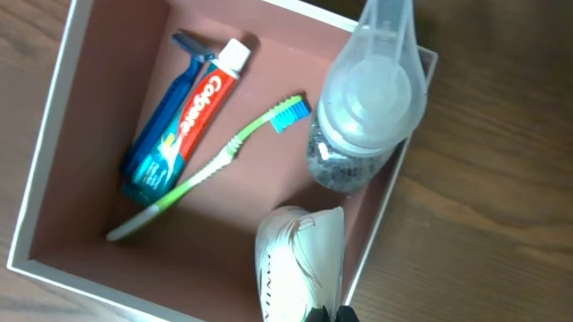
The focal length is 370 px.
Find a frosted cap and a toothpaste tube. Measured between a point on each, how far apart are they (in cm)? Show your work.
Frosted cap: at (234, 56), depth ≈ 26.4 cm
Toothpaste tube: at (156, 176), depth ≈ 28.1 cm
Offset across the image ≈ 10.7 cm
Depth offset = 28.1 - 26.4 = 1.7 cm
Total distance = sqrt(offset across the image^2 + depth offset^2) = sqrt(10.7^2 + 1.7^2) = 10.8 cm
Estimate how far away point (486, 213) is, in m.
0.293
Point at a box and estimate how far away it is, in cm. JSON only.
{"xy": [176, 276], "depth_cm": 26.9}
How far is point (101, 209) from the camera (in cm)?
27.7
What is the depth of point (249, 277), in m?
0.298
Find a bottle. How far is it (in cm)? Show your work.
Location: (372, 102)
Edge pixels: (326, 78), (422, 112)
Span in pixels = sqrt((422 - 326)^2 + (112 - 78)^2) = 102 px
Actual span ≈ 3.5 cm
Distance = focal length * actual span / span in pixels = 370 * 3.5 / 102 = 12.7 cm
